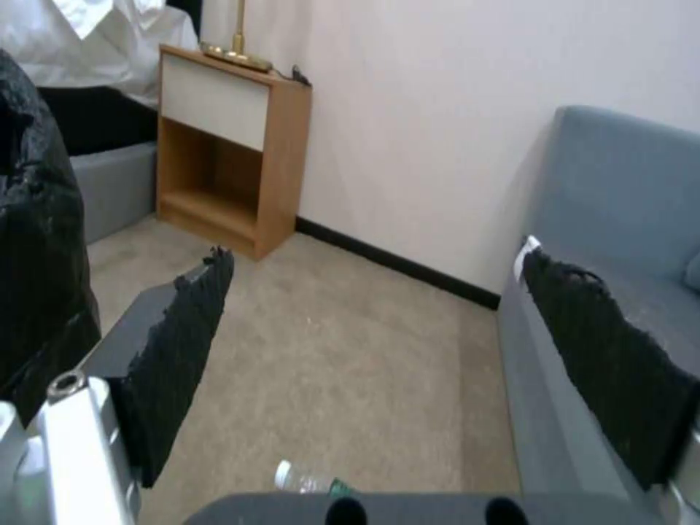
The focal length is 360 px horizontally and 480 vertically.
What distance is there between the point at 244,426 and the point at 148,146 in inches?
35.44

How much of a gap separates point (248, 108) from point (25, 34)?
50.1cm

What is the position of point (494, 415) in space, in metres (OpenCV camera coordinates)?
(0.354, 0.282, 0.869)

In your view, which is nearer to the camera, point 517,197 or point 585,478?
point 585,478

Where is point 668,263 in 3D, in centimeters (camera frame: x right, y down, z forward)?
(87.9, 0.1, 97.3)

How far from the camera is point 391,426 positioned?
760 millimetres

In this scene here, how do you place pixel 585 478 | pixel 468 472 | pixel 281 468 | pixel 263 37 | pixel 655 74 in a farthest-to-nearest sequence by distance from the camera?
1. pixel 263 37
2. pixel 655 74
3. pixel 468 472
4. pixel 281 468
5. pixel 585 478

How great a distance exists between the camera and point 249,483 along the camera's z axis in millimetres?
582

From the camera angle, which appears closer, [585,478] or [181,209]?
[585,478]

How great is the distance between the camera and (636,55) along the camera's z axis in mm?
1049

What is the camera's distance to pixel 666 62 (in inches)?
40.63

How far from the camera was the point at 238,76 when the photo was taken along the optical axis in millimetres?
1054

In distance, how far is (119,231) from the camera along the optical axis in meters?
1.12

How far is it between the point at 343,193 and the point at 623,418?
1344mm

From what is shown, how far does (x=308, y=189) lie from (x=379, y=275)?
394 millimetres

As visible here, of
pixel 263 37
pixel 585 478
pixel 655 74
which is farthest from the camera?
pixel 263 37

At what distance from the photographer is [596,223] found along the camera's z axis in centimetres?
102.9

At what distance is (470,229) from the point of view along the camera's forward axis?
1.30 metres

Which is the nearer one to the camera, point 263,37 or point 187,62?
point 187,62

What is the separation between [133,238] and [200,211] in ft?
0.71

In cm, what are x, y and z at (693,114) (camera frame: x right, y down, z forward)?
(101.3, -33.0, 104.3)

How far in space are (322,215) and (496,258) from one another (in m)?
0.68

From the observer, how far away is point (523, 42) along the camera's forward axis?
1123mm
